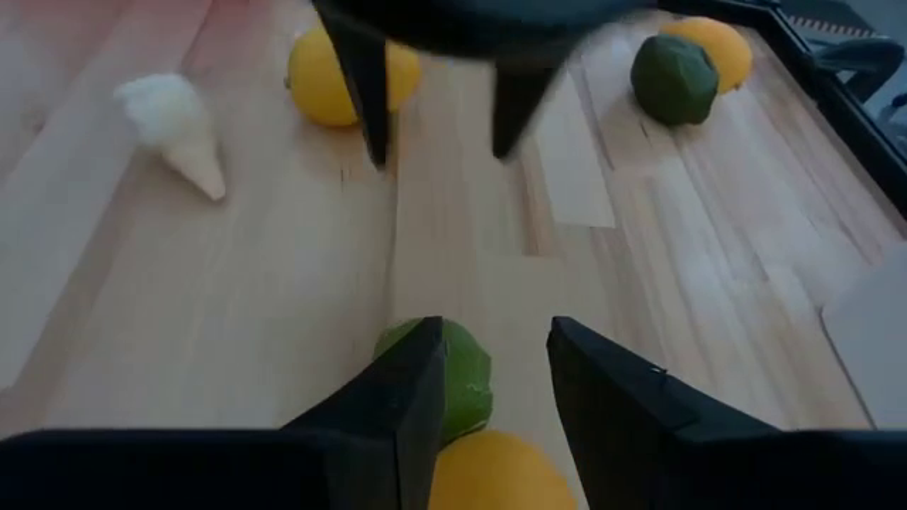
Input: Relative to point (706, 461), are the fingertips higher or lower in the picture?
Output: higher
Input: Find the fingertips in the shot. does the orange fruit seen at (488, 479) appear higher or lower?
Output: lower
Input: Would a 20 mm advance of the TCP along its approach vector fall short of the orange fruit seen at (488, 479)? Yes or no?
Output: no
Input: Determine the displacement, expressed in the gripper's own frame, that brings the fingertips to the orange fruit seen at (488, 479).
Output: left by 2 mm, down by 53 mm, forward by 8 mm
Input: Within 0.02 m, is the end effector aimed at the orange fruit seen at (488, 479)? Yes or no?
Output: no
